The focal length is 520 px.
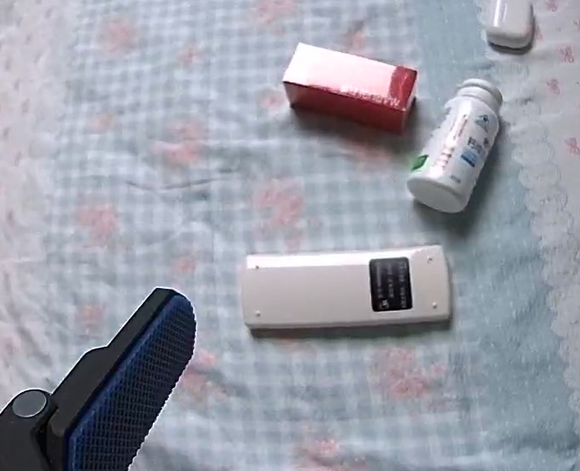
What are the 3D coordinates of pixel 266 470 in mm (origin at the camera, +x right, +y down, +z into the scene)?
(-27, 179, 368)

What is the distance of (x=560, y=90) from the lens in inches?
16.03

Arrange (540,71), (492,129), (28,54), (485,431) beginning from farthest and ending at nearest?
(28,54)
(540,71)
(492,129)
(485,431)

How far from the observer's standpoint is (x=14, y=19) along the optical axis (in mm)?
543

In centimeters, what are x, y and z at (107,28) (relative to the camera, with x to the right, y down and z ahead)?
(-20.8, -21.0, 50.7)

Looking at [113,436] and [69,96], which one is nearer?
[113,436]

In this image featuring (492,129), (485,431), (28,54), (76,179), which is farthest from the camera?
(28,54)

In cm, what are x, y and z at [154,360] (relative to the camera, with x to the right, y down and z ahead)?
(-3.0, 2.8, 10.9)

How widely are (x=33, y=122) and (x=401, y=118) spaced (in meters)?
0.378

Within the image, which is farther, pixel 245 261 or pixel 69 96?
pixel 69 96

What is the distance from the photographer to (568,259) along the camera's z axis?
37.3cm

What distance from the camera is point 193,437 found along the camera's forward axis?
385mm

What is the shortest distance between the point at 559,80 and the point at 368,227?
223 millimetres

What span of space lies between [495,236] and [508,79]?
149 millimetres

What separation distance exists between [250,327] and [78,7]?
40.7cm

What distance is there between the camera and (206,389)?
396 millimetres

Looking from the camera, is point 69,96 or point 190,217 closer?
point 190,217

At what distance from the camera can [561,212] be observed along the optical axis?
383 mm

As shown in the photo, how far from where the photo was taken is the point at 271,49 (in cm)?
46.4

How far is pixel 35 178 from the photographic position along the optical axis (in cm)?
47.4

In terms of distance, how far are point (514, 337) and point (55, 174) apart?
43.3cm

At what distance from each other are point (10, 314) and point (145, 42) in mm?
299

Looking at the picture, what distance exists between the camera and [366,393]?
375mm
